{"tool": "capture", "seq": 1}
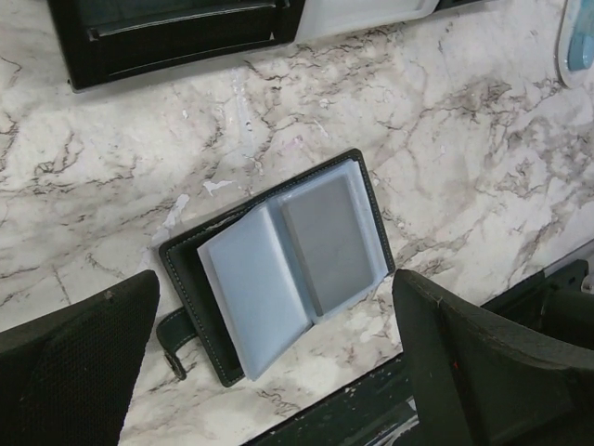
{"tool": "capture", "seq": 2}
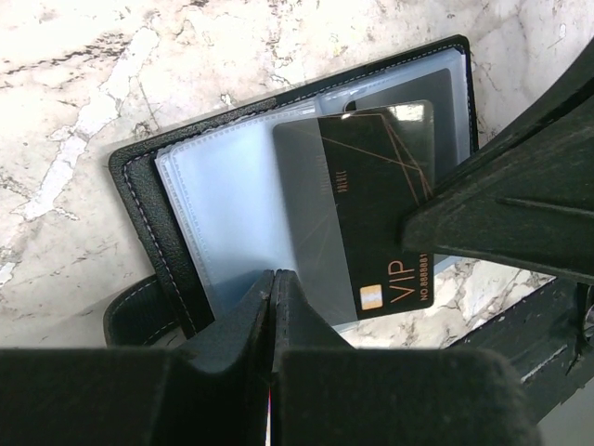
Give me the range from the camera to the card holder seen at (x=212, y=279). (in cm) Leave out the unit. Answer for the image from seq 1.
21.4

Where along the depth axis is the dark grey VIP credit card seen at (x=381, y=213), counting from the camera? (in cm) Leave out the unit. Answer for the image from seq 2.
15.2

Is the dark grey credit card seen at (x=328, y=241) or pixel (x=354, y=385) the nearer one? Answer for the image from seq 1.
dark grey credit card seen at (x=328, y=241)

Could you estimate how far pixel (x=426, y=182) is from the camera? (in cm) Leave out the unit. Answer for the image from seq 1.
34.4

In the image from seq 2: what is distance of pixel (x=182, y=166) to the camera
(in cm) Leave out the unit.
12.3

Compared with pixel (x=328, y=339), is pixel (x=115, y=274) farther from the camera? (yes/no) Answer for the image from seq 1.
No

